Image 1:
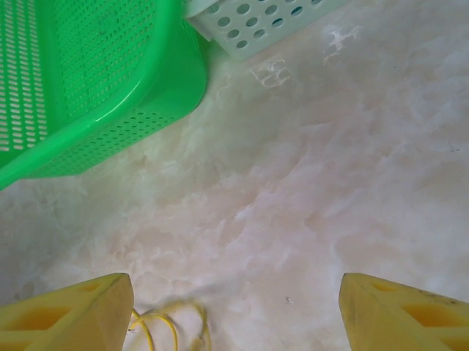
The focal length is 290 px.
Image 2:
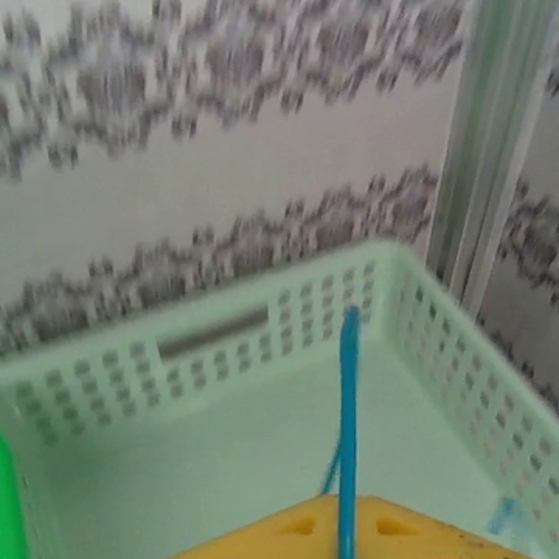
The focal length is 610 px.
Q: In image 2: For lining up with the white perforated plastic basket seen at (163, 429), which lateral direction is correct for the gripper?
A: Left.
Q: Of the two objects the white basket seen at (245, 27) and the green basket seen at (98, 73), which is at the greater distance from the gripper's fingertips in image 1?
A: The green basket.
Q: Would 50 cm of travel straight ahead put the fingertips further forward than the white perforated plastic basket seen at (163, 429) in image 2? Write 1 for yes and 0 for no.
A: 1
